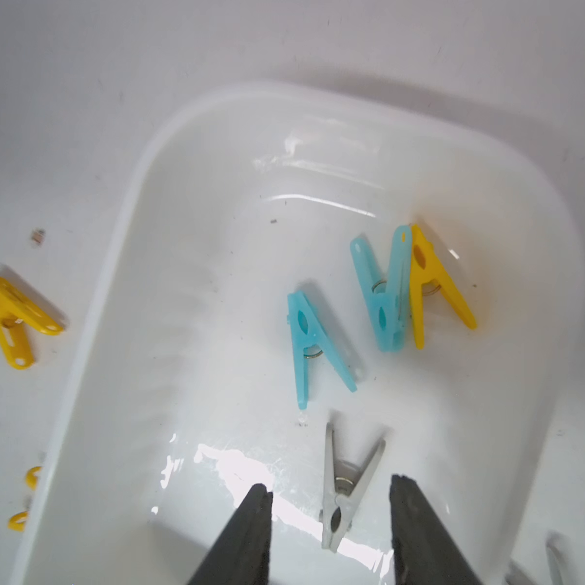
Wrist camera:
<question>Which way should a wrist camera swing, left or right, to re-center its view from the light blue clothespin at (308, 334) to the yellow clothespin at (9, 307)?</question>
<answer>left</answer>
<question>Once the image is turned upside down by a half-turn rotation, is the yellow clothespin at (9, 307) on the left or right of the light blue clothespin at (308, 334)?</question>
<answer>right</answer>
